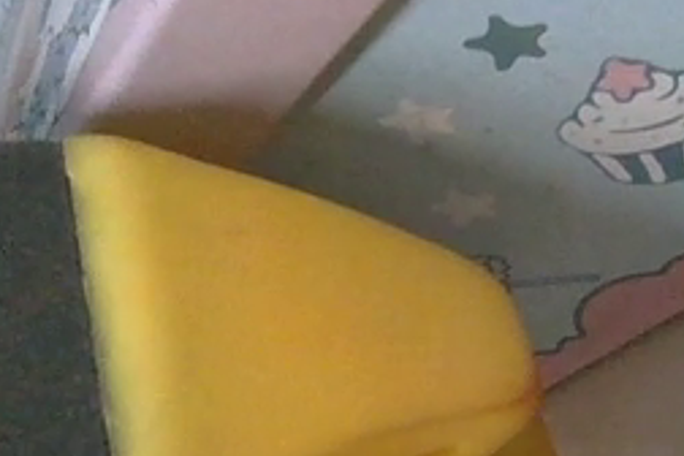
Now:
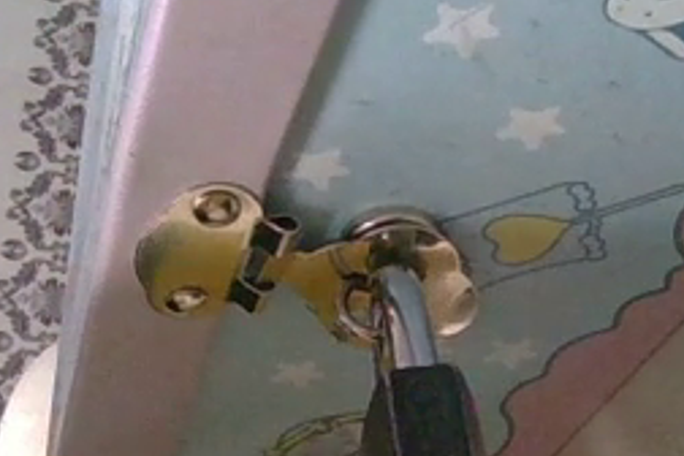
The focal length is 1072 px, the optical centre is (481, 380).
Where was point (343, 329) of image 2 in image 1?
hidden
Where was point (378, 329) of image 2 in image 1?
hidden
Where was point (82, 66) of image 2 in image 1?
out of view
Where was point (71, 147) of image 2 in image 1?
out of view
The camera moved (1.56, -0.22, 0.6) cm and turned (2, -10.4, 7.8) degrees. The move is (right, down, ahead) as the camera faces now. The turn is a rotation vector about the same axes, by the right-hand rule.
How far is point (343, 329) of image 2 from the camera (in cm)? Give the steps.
In image 1: hidden, so can't triangulate
Estimated depth ≈ 12.2 cm
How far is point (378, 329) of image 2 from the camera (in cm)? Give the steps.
In image 1: hidden, so can't triangulate
Estimated depth ≈ 11.5 cm
